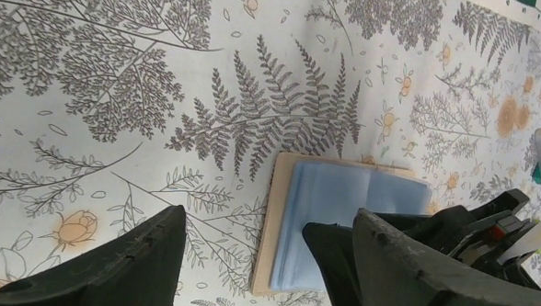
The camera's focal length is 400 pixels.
For this image, determine the depth of the point at column 310, row 125. [centimetres] 28.3 cm.
What is the depth value of the point at column 443, row 301, in centimetres? 6.9 cm.
Which one is less deep in the scene, the point at column 110, row 92 or the point at column 398, row 199? The point at column 110, row 92.
in the picture how much farther away the point at column 437, row 77 is than the point at column 118, row 3
[centimetres] 16.5 cm.
What distance is the point at column 344, row 124 from the camera at, in centimetres? 30.3 cm.
